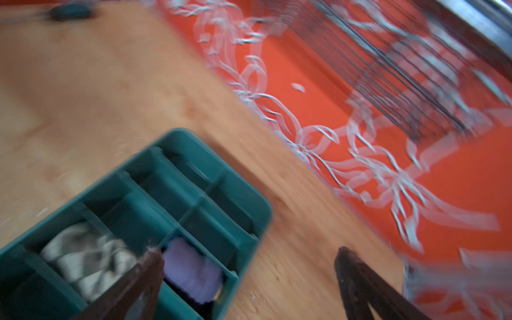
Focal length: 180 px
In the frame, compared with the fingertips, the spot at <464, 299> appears lower.
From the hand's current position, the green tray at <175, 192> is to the left.
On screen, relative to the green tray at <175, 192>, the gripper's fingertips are lower.
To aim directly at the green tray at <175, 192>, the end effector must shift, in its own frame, down.
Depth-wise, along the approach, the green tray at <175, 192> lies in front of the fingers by 23 centimetres.
